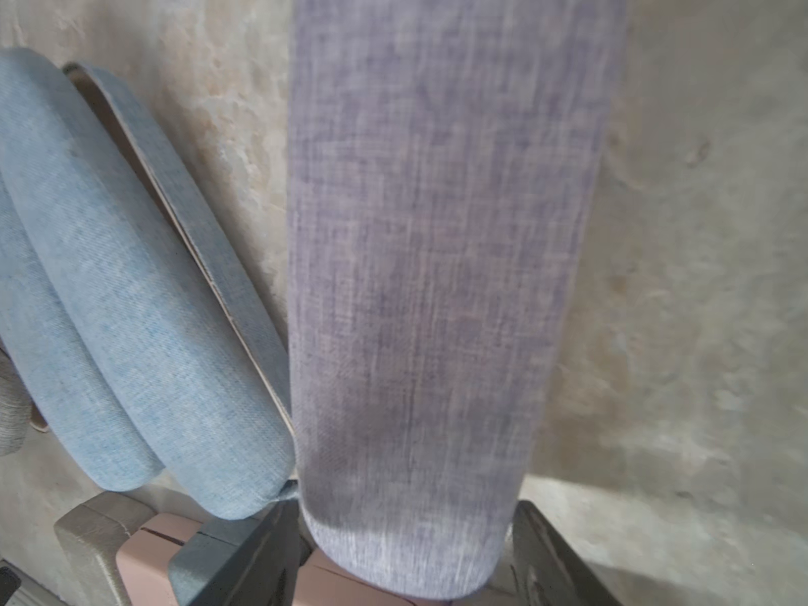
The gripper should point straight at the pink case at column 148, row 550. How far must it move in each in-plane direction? 5.8 inches to the left, 4.3 inches down
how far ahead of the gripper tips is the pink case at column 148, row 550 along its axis About 2.2 inches
